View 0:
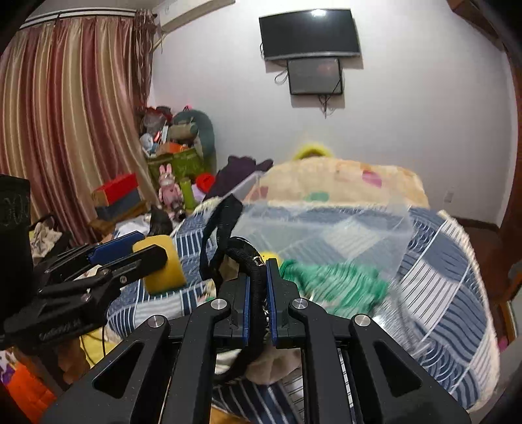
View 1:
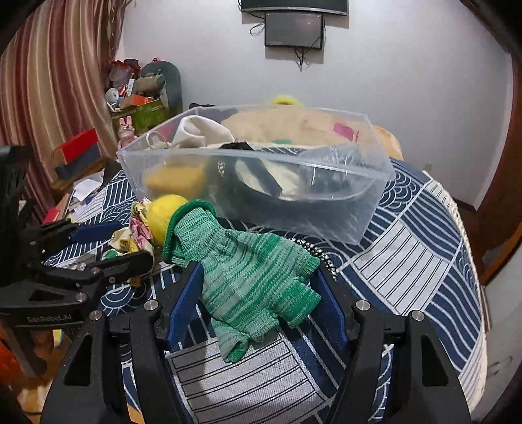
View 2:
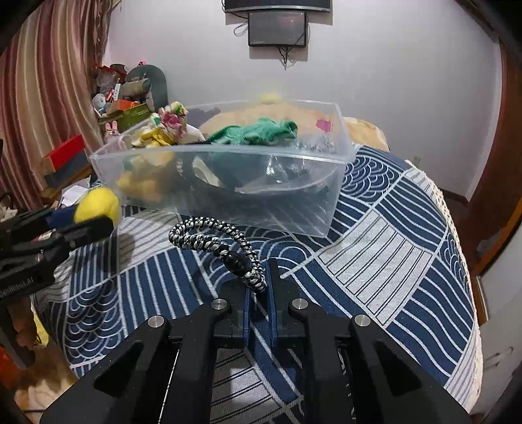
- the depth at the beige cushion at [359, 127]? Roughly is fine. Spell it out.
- six hundred fifty millimetres
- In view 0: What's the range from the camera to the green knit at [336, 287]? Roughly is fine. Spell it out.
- one hundred fifty-eight millimetres
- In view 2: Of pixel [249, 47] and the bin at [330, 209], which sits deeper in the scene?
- pixel [249, 47]
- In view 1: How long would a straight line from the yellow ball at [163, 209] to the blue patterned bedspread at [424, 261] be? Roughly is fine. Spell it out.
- two hundred twenty-three millimetres
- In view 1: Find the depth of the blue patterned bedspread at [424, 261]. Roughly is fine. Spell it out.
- one hundred twenty-five millimetres
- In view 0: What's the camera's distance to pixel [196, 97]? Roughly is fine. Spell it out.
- one thousand six hundred thirty-four millimetres
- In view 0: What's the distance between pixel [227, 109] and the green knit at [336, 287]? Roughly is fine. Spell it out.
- one thousand seven hundred ninety-two millimetres
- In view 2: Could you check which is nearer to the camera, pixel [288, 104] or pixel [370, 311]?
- pixel [370, 311]
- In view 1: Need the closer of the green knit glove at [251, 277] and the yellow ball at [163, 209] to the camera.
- the green knit glove
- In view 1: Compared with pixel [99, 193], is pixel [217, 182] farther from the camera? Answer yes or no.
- no
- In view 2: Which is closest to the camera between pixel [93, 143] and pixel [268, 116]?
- pixel [268, 116]
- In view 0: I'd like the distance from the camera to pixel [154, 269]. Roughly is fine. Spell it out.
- one hundred thirty-eight millimetres
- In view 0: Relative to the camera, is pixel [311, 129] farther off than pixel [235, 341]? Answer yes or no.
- yes
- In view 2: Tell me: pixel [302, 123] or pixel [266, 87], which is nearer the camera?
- pixel [302, 123]
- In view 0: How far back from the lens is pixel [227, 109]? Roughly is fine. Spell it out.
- one thousand five hundred ninety-eight millimetres
